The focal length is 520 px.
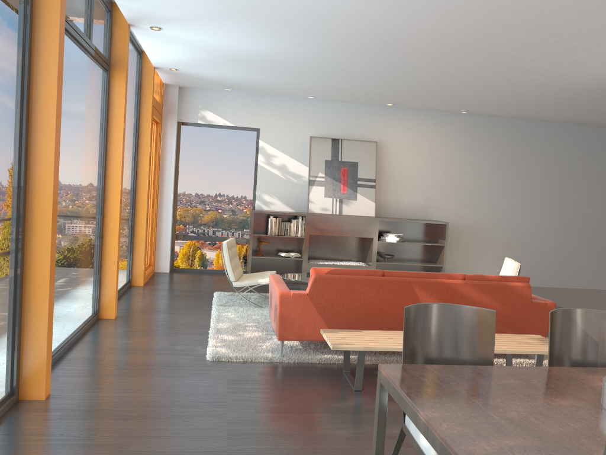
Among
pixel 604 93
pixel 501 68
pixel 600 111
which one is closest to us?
pixel 501 68

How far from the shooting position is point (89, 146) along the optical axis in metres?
4.99

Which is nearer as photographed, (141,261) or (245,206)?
(141,261)

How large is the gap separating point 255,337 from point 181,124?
16.3 feet

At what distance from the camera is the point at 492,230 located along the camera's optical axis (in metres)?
9.89

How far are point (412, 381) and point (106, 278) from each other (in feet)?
14.0

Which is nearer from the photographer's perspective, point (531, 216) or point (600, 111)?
point (600, 111)

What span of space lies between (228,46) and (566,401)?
5.27m

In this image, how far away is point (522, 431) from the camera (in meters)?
1.81

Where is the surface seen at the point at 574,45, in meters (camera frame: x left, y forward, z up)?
(-2.74, 5.29, 1.78)

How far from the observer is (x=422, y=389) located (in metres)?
2.16

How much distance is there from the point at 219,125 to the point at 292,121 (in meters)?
1.27

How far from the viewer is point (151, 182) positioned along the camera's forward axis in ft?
28.2

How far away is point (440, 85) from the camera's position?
7437 mm

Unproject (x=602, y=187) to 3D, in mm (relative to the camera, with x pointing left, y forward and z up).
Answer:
(-5794, 10164, 685)

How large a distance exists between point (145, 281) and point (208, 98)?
3.28m

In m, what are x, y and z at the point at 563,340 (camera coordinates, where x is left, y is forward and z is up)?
(-1.37, 2.76, -0.62)

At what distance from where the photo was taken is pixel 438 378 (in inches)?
90.9

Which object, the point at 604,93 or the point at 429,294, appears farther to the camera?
the point at 604,93

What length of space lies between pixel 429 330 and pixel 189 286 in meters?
5.68

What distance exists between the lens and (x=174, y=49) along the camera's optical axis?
6.45m

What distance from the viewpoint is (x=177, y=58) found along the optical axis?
6918 mm

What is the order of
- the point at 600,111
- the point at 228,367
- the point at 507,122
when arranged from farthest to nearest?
1. the point at 507,122
2. the point at 600,111
3. the point at 228,367
